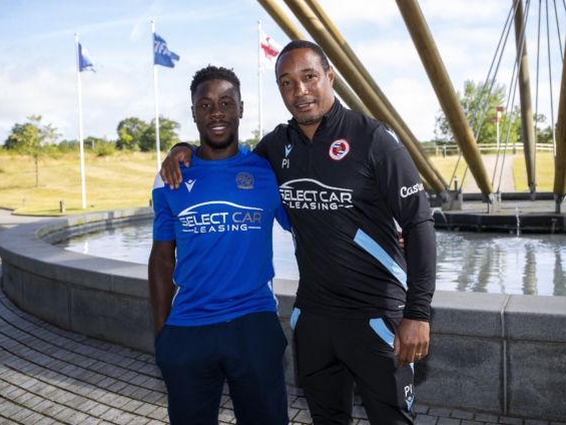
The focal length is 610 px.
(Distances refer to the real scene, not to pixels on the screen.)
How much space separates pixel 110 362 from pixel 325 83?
344 centimetres

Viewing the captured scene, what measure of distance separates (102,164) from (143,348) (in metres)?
48.6

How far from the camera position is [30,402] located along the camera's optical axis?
4.40 metres

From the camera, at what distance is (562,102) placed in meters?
11.1

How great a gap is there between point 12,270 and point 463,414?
5.75 meters

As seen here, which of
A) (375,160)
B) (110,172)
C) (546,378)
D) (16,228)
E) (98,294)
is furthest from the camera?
(110,172)

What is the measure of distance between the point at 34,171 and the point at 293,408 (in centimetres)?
4820

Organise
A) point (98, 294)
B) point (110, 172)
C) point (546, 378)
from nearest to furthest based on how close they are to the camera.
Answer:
point (546, 378) < point (98, 294) < point (110, 172)

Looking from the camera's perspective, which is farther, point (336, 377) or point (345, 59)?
point (345, 59)

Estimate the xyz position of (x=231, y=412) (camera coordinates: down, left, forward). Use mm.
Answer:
(1333, 340, 4110)

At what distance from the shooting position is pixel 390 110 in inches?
503

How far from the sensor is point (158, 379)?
4.74 metres

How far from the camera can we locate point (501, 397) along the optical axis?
381 cm

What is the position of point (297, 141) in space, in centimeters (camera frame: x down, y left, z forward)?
(-33, -6, 283)

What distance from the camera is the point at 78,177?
45310 millimetres

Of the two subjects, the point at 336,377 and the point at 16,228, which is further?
the point at 16,228

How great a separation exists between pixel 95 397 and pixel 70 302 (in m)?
1.88

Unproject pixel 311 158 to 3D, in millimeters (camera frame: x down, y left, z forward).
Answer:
(-238, -125, 2724)

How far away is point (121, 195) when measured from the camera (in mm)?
36186

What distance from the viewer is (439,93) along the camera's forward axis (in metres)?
10.4

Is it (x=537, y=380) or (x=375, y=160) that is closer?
(x=375, y=160)

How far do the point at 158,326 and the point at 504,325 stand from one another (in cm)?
215

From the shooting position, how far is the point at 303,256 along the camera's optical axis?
280cm
